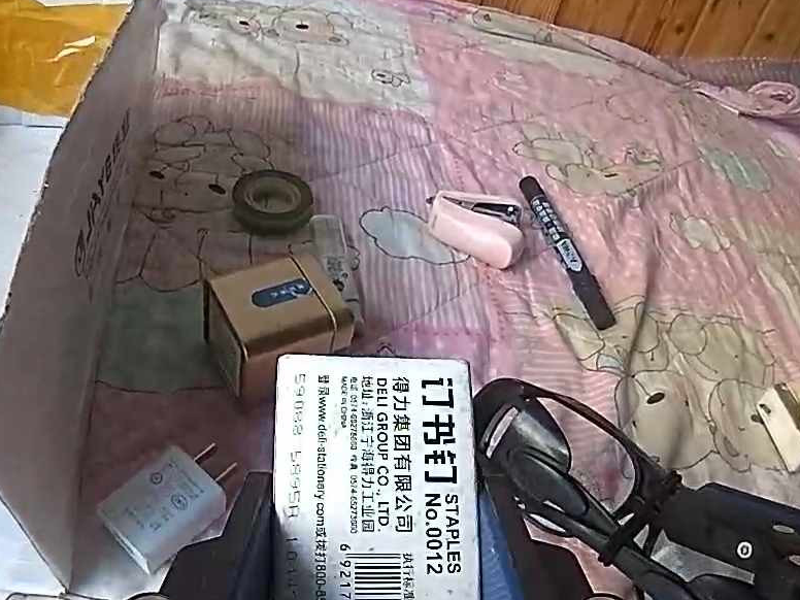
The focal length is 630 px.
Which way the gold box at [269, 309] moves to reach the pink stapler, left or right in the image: right.
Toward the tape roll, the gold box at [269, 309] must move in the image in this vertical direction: up.
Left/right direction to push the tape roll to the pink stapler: right.
